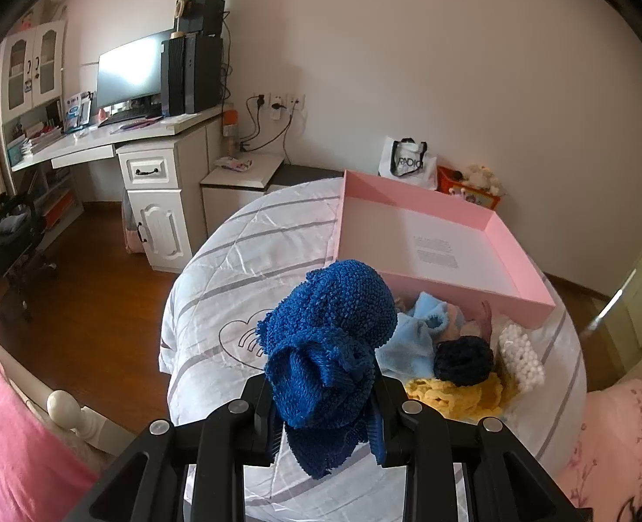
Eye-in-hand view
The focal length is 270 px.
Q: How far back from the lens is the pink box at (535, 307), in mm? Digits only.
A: 247
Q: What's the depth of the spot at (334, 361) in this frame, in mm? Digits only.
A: 72
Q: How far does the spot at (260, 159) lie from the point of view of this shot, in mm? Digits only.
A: 1352
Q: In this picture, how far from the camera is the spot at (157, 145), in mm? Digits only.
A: 845
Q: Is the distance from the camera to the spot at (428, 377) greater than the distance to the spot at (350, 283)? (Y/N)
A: Y
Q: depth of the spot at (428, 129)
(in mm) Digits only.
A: 1274
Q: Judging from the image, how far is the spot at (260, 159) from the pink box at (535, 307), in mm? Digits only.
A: 1380
